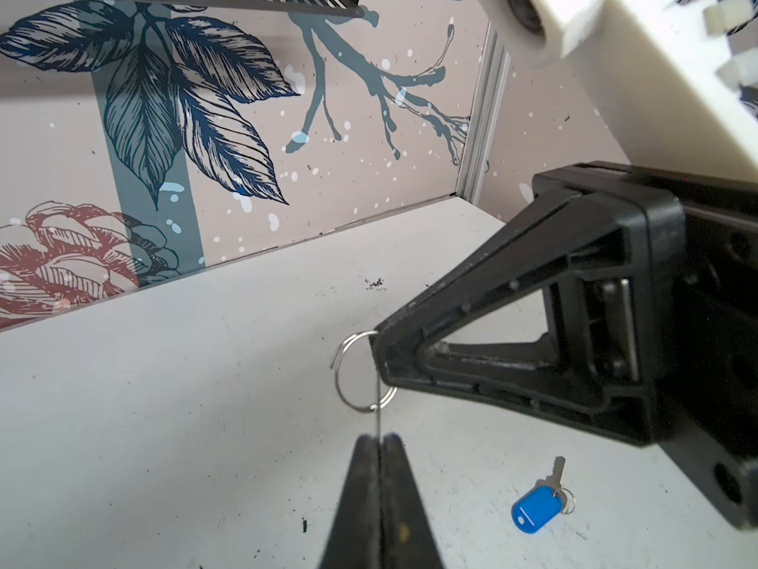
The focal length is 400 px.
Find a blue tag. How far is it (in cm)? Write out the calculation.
Position in the image: (536, 508)
Endpoints: (515, 524), (555, 494)
Apparent size = √((555 - 515)² + (524 - 494)²) = 50 px
Actual size ≈ 4.3 cm
Distance = focal length · actual size / apparent size = 400 · 4.3 / 50 = 34.4 cm
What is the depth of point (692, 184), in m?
0.105
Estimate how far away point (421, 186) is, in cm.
83.2
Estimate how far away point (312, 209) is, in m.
0.681
